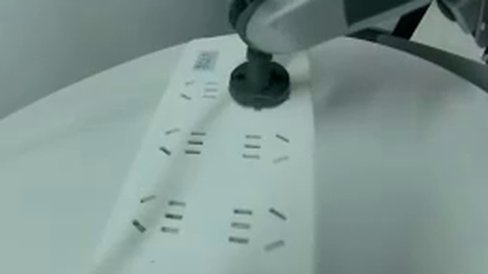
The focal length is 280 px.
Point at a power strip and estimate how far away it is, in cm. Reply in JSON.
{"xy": [211, 239], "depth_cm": 12.7}
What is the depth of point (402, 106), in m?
0.188
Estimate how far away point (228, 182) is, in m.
0.148
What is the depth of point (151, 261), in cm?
12.4
